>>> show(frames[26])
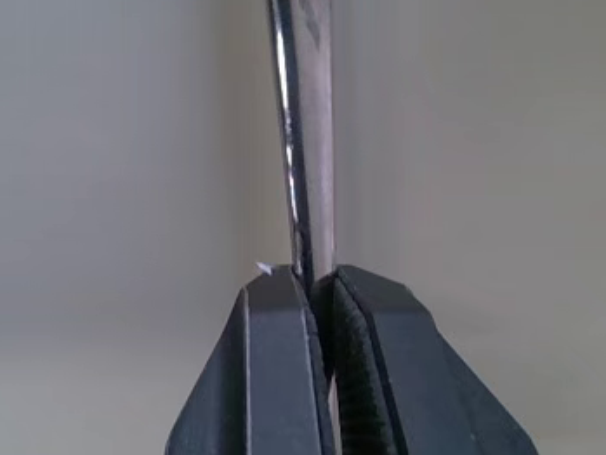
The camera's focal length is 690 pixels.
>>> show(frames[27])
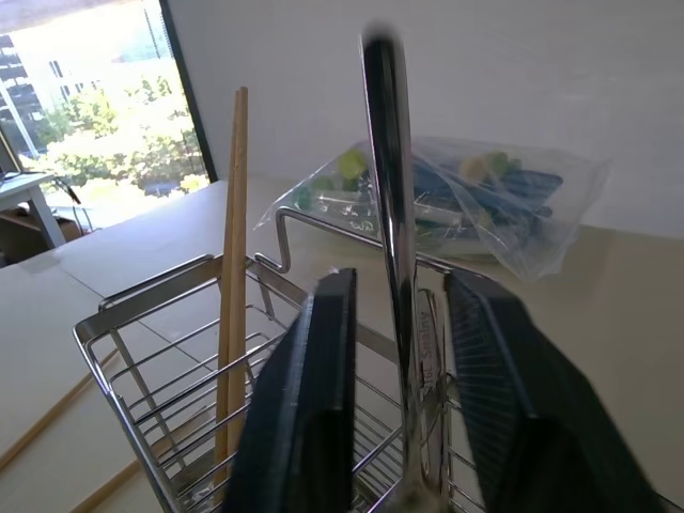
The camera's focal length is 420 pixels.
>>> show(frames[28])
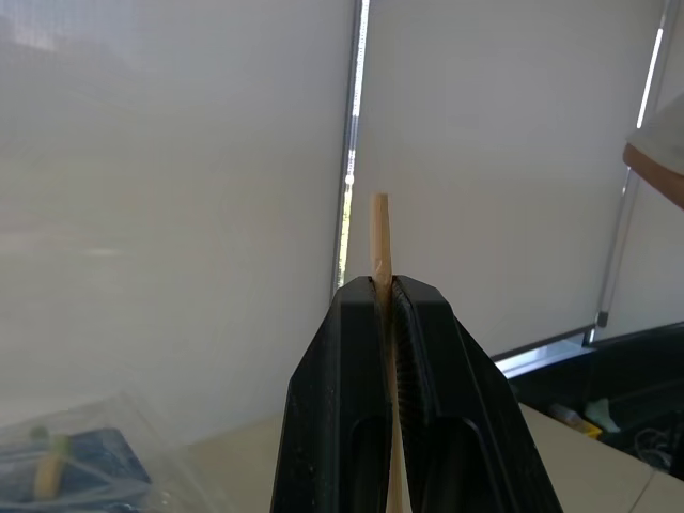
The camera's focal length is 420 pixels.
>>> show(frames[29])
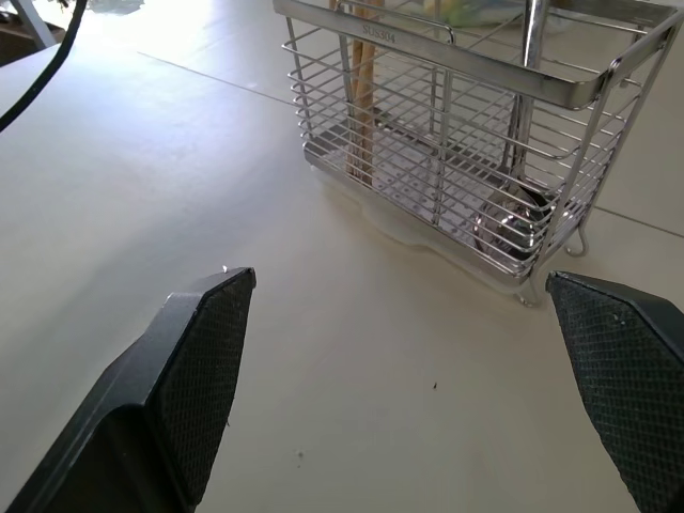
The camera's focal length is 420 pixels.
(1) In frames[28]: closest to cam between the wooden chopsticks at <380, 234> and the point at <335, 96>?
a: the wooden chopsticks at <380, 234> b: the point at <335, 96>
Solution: a
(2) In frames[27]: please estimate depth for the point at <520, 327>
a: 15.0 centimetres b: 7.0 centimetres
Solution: b
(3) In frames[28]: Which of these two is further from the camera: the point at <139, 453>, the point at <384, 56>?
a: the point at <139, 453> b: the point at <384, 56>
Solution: b
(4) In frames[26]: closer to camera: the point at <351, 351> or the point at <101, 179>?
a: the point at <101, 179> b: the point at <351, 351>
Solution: b
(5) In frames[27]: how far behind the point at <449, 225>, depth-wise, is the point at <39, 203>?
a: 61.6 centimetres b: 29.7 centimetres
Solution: a
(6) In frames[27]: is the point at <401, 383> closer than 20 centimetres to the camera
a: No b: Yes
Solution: b
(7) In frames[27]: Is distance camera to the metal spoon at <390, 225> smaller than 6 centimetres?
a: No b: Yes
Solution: a
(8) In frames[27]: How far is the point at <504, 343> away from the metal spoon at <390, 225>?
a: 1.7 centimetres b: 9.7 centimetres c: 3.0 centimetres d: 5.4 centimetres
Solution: c
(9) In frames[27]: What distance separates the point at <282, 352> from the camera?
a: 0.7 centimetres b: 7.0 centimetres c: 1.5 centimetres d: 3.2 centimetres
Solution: b
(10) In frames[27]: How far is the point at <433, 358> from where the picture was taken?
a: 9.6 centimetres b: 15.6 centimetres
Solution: a
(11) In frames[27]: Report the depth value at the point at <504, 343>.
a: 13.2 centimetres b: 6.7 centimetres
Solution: b
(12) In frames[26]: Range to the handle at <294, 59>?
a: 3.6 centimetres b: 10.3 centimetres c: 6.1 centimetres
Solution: b
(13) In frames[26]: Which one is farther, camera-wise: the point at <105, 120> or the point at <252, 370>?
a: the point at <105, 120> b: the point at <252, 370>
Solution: a
